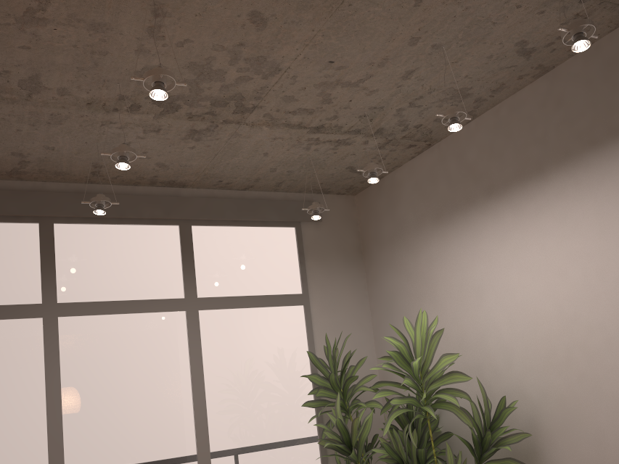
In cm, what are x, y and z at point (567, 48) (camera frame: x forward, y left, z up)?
(366, -146, 103)

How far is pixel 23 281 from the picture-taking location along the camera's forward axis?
4.53m

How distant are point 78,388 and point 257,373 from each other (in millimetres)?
1350

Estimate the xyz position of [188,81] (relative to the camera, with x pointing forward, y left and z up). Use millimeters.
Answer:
(3571, 657, 815)

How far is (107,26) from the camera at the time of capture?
3002 mm

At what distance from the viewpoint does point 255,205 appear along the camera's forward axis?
543 centimetres

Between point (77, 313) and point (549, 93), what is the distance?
11.5 feet

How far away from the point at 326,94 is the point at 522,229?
1.50 meters

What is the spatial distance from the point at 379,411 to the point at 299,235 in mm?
1679

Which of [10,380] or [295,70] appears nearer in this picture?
[295,70]

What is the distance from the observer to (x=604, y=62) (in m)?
3.56

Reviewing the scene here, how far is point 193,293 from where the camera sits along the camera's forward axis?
16.5ft

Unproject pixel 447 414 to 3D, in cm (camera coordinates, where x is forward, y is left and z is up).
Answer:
(470, -103, -137)

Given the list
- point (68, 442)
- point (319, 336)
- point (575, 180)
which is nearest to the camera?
point (575, 180)

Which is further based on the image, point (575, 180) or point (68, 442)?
point (68, 442)

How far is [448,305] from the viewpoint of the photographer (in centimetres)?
472

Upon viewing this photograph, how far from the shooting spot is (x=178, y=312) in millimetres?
4940

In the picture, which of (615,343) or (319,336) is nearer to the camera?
(615,343)

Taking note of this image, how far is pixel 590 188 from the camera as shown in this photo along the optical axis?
3.62 meters

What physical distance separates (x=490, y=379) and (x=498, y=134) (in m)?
1.66

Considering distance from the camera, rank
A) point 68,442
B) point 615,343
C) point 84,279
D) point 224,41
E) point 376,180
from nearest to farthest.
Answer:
point 224,41 → point 615,343 → point 376,180 → point 68,442 → point 84,279

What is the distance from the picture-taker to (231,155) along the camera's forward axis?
468 cm

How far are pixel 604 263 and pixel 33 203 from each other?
381 cm
